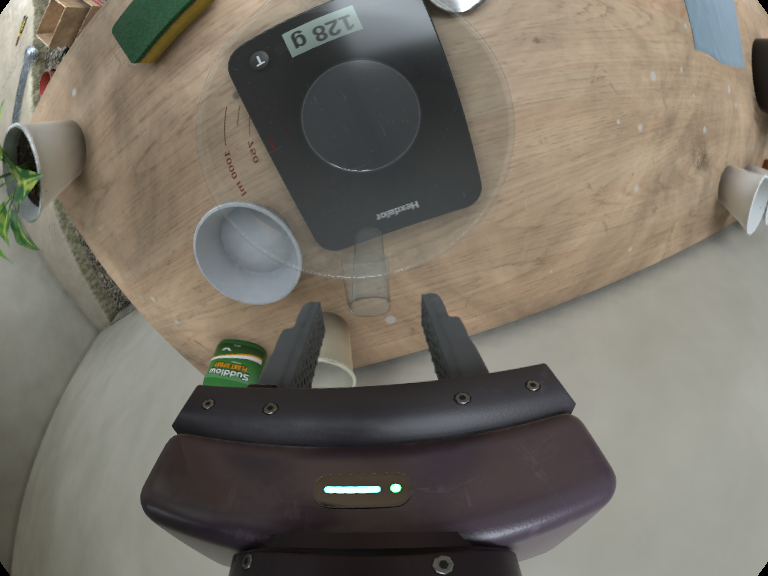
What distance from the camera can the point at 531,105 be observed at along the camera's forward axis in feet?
0.683

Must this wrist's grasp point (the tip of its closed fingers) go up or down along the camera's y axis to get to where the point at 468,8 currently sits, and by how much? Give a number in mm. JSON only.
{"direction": "up", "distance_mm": 253}

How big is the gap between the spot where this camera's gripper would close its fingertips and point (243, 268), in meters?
0.210

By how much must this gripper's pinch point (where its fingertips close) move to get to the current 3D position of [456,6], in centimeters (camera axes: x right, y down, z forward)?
(6.8, -25.3, -1.3)

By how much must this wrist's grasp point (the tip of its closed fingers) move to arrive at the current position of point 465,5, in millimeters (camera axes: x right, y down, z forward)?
(76, -255, -14)

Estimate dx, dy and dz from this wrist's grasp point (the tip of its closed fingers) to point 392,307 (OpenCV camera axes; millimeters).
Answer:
(18, 10, 191)

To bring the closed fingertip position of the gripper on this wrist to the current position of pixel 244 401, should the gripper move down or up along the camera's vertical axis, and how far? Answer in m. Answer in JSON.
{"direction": "down", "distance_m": 0.017}

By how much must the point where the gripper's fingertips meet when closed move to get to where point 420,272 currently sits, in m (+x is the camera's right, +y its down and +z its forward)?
(0.049, -0.032, 0.161)

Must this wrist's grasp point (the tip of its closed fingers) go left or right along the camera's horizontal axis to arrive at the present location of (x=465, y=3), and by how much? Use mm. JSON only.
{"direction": "right", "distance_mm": 76}

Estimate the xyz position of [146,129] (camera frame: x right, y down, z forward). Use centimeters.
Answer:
(-24.7, -16.5, 18.9)

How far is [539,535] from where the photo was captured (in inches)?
1.35

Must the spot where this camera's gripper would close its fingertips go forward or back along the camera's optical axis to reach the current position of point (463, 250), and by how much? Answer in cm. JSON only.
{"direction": "forward", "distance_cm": 14.5}

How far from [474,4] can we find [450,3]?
0.072 ft

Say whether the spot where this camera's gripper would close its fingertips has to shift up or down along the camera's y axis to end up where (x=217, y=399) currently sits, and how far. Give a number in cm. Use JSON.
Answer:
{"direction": "down", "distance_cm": 1.8}

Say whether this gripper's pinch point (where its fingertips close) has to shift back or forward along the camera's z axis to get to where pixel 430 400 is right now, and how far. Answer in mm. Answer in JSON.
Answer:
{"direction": "back", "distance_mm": 95}

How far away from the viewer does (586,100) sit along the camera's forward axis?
0.197m

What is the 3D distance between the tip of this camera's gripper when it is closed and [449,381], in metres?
0.093

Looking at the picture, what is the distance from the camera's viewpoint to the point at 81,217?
0.228 metres
